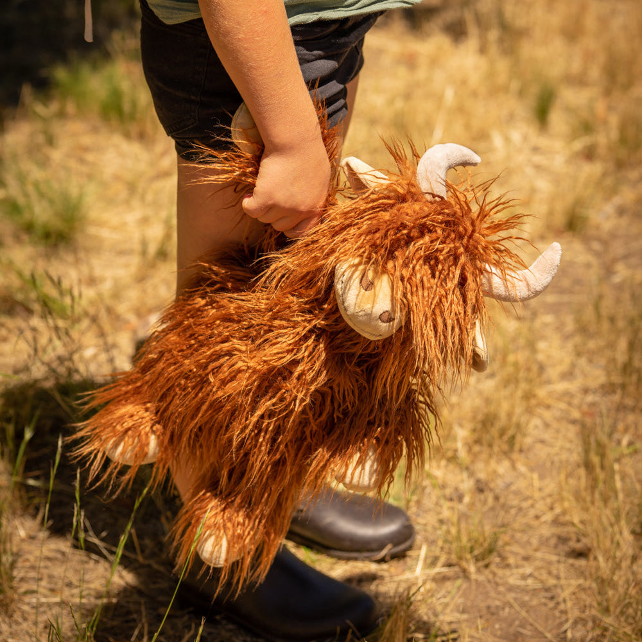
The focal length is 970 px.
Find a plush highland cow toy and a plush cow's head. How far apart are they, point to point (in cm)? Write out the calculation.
Plush highland cow toy: at (314, 351), depth ~ 73.9 cm
Plush cow's head: at (377, 284), depth ~ 69.4 cm
Gap across the image ~ 6.7 cm
Depth gap = 73.9 - 69.4 = 4.5 cm
Distance = sqrt(gap across the image**2 + depth gap**2) = sqrt(6.7**2 + 4.5**2) = 8.1 cm
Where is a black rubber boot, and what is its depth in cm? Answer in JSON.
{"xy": [352, 527], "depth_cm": 105.5}
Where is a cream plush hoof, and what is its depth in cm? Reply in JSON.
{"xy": [130, 452], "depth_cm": 81.3}
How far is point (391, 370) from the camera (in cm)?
73.1
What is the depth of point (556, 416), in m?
1.284
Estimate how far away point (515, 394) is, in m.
1.229
